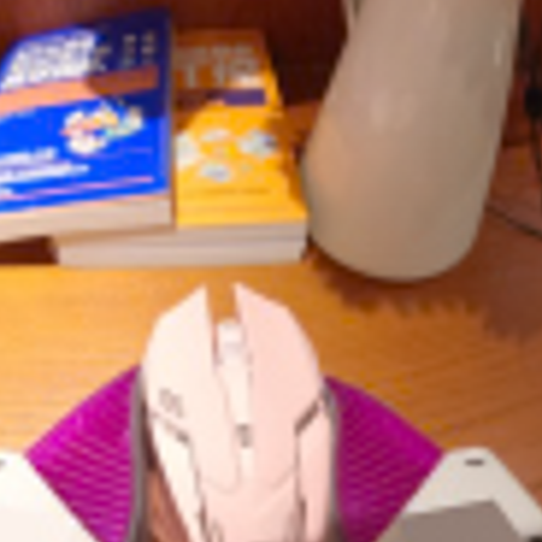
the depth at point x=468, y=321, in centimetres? 30.1 centimetres
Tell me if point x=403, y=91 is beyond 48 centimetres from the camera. nope
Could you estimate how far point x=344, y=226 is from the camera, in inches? 11.6 inches
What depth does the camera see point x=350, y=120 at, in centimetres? 26.1 centimetres
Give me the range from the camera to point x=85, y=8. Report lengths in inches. 14.3 inches
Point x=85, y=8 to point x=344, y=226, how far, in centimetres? 27.7 centimetres
